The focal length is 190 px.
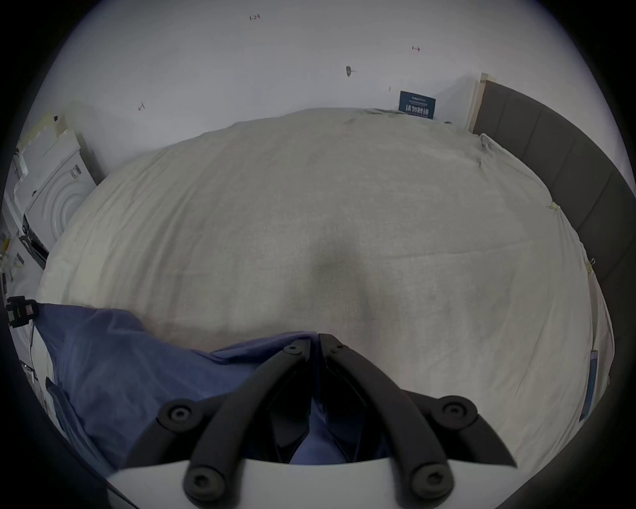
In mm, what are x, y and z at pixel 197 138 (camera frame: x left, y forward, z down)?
(475, 548, -459)

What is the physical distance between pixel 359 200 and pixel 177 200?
12.16 inches

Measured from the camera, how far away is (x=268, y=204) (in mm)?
239

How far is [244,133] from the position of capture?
0.47 metres

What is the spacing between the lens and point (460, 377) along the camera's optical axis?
0.368 ft

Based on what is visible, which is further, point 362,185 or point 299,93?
point 299,93

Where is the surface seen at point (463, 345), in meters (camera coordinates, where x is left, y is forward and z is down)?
(-0.135, 0.128, 0.084)

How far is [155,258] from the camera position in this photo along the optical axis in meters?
0.19

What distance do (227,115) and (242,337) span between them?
869 mm

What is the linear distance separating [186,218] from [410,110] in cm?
90.4

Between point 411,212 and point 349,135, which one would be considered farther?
point 349,135

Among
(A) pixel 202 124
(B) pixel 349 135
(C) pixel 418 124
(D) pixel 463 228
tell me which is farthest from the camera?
(A) pixel 202 124

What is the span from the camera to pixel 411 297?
0.16 metres

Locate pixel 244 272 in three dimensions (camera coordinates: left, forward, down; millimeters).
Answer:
(74, 180, 18)

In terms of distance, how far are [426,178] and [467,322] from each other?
23.7cm

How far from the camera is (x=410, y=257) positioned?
0.599 feet

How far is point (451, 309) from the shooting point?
14.9cm

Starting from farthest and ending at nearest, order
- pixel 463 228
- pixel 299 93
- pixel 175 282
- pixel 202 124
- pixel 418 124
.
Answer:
pixel 202 124
pixel 299 93
pixel 418 124
pixel 463 228
pixel 175 282

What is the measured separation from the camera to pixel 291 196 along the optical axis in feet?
0.81

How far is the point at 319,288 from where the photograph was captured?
6.66 inches

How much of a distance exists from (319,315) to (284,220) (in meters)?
0.12

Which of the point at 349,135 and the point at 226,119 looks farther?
the point at 226,119

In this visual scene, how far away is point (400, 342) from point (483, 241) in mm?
188
